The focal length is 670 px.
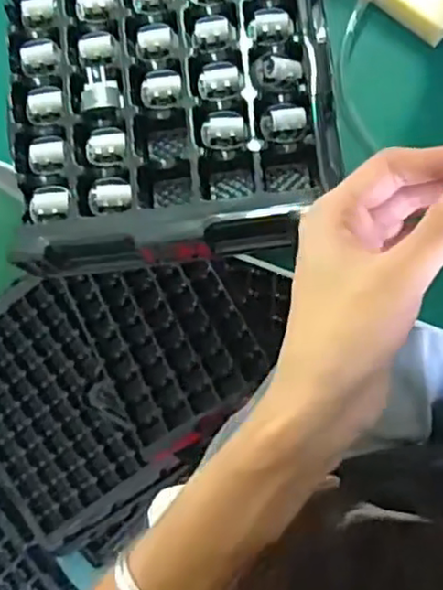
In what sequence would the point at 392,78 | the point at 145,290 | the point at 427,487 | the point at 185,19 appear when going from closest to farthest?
the point at 185,19
the point at 392,78
the point at 427,487
the point at 145,290

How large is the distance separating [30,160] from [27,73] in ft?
0.189

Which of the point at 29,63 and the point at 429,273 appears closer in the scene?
the point at 429,273

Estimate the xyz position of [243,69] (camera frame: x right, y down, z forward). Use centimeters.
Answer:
(1.4, -13.9, 40.4)

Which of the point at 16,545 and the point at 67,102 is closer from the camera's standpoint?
the point at 67,102

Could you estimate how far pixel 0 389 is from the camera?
1088 millimetres

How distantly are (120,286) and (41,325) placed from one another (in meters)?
0.197

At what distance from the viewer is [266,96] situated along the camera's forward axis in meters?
0.400

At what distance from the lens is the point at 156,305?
905 millimetres

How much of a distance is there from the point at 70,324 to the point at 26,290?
0.288 ft

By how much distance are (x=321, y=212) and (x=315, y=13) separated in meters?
0.208

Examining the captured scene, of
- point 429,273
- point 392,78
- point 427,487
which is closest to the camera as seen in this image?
point 429,273

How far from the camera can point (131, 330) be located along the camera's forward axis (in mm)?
900

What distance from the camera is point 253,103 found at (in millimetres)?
399

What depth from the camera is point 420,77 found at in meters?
0.452

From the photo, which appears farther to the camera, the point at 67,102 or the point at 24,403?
the point at 24,403

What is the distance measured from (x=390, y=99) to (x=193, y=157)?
160 millimetres

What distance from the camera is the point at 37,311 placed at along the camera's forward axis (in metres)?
1.055

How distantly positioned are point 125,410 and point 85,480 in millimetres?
243

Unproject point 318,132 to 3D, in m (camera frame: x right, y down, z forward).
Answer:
(0.059, -0.099, 0.397)

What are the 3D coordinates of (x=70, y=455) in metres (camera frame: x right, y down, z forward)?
(-0.236, 0.248, 1.077)

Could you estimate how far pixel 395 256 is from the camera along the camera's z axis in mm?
250

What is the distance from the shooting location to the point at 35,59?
16.64 inches
